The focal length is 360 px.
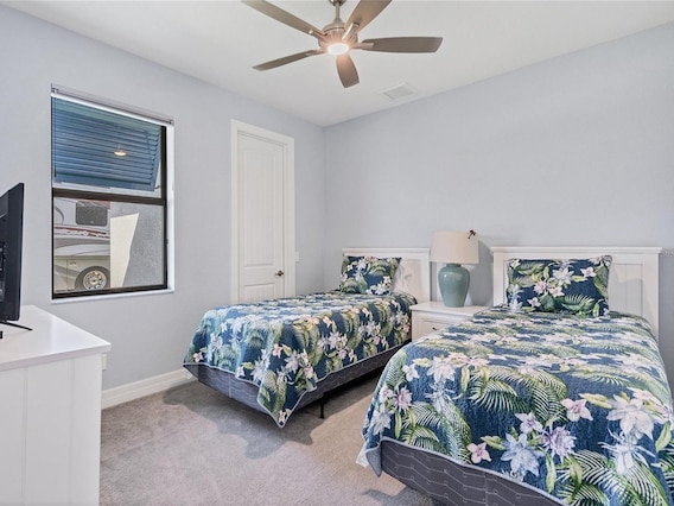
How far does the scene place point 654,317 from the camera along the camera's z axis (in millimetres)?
2626

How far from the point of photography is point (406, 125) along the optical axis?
3.95 metres

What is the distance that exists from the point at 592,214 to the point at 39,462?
357cm

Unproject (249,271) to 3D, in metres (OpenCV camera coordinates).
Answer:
(-0.91, 0.19, 3.72)

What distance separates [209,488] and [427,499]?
1.05 metres

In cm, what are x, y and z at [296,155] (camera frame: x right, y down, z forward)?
(-49, -115, 427)

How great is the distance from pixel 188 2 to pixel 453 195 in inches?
106

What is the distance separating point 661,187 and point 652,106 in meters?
0.59

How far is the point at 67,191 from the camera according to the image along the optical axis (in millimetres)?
2566

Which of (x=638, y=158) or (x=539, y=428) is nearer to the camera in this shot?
(x=539, y=428)

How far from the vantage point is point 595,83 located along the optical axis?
2921mm

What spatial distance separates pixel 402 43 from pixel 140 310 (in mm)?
2695

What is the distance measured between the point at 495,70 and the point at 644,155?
4.39 feet

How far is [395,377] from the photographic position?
1686 mm

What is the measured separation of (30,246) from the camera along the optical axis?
2.32m

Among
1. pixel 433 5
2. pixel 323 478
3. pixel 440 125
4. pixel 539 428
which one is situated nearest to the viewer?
pixel 539 428

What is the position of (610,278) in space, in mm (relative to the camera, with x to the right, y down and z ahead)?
(2018, 190, 2773)

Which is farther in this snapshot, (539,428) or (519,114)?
(519,114)

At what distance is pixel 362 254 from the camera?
4.23 m

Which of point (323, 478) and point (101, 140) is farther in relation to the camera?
point (101, 140)

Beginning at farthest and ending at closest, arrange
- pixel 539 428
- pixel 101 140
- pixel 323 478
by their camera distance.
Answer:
1. pixel 101 140
2. pixel 323 478
3. pixel 539 428

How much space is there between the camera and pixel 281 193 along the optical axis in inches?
162

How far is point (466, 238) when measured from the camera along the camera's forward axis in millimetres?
3257
